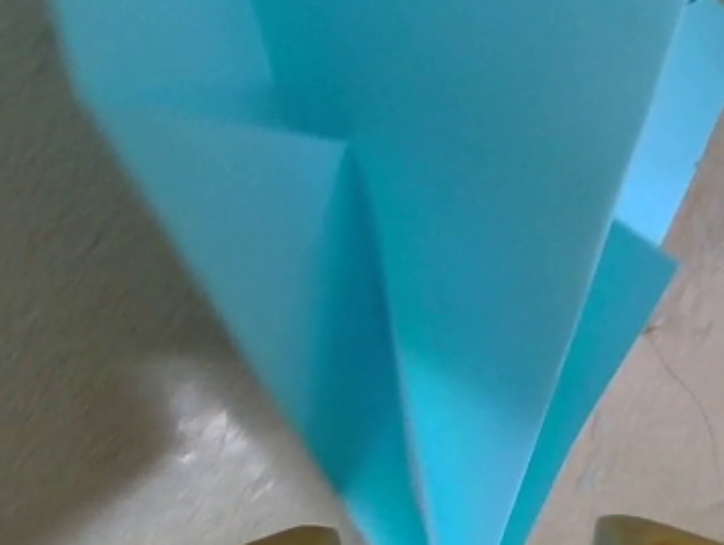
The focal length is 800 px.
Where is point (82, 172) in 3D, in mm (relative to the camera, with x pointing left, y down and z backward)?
(31, -11, -93)

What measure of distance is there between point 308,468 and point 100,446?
32mm

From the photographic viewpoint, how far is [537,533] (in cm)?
16.1

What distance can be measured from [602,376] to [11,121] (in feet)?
0.255

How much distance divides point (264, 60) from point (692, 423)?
0.144m

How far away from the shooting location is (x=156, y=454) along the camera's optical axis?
107mm

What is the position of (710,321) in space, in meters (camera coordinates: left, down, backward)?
(-0.082, 0.012, -0.179)

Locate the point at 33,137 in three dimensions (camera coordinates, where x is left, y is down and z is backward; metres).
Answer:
(0.035, -0.014, -0.089)

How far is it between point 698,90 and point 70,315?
98 millimetres

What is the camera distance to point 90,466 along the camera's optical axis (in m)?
0.103

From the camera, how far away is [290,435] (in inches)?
4.67

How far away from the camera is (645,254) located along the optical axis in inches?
3.94

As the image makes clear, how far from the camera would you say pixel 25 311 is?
9.3 cm

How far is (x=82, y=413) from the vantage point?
3.94 inches

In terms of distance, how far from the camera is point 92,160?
9.3 centimetres

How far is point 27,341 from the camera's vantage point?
0.094 meters
